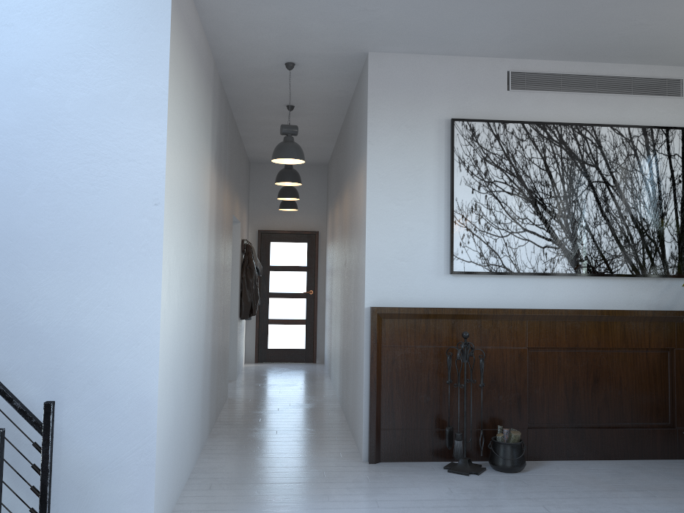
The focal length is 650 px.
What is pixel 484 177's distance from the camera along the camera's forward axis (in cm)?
531

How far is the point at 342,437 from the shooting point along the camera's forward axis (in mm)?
5955

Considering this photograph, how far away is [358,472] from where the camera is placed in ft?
16.1

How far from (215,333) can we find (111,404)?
2.71 m

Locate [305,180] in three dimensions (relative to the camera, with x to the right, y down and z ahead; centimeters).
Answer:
(-62, -128, 1094)

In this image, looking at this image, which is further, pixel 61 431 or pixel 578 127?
pixel 578 127

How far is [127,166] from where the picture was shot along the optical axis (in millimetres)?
3531

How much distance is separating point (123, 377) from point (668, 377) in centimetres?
436

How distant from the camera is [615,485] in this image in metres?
4.69

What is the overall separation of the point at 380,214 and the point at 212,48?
76.2 inches

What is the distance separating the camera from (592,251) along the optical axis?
17.6 ft

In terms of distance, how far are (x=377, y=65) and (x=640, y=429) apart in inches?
145

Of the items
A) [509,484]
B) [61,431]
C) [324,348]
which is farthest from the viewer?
[324,348]

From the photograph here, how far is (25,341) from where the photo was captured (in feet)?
11.4

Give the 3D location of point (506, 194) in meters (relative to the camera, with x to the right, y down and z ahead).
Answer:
(1.35, -0.51, 5.32)

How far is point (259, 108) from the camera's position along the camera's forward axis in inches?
283

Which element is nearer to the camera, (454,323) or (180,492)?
(180,492)

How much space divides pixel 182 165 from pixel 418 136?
207 centimetres

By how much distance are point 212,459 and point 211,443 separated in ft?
1.63

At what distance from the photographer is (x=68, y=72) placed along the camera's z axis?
352cm

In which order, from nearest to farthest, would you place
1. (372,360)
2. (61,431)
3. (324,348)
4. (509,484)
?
1. (61,431)
2. (509,484)
3. (372,360)
4. (324,348)

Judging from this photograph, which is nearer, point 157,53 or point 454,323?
point 157,53

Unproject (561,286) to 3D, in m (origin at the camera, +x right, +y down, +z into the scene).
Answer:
(1.81, 0.25, 5.37)
